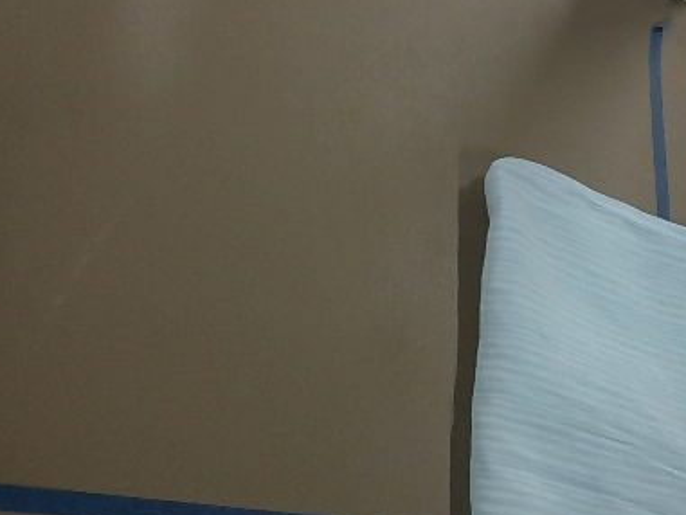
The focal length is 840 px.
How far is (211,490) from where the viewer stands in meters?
0.365

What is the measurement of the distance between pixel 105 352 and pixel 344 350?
10.9 centimetres

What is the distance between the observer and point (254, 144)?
42.6 centimetres

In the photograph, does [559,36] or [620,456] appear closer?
[620,456]

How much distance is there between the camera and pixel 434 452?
0.405m

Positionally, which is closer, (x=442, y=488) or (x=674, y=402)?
(x=442, y=488)

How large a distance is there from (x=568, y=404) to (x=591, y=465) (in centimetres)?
3.3

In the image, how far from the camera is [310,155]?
17.15 inches

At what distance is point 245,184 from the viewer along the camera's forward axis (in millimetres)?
418

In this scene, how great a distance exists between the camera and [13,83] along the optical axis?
0.393m

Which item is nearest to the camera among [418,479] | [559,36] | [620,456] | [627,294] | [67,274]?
[67,274]

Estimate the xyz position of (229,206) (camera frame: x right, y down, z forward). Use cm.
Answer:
(-5.5, -2.5, 41.1)

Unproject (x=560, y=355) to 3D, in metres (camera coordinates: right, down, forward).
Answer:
(0.117, 0.053, 0.447)

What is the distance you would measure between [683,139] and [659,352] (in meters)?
0.152

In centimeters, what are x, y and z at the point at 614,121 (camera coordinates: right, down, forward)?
(17.3, -8.6, 51.9)

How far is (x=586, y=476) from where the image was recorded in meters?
0.423

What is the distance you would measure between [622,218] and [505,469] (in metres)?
0.177

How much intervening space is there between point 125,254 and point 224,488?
0.369ft

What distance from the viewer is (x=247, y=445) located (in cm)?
37.7

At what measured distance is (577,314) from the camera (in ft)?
1.513

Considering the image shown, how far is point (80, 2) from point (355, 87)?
0.145 meters

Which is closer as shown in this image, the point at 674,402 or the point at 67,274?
the point at 67,274

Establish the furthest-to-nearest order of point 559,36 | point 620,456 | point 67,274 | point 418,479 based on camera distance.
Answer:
point 559,36 → point 620,456 → point 418,479 → point 67,274
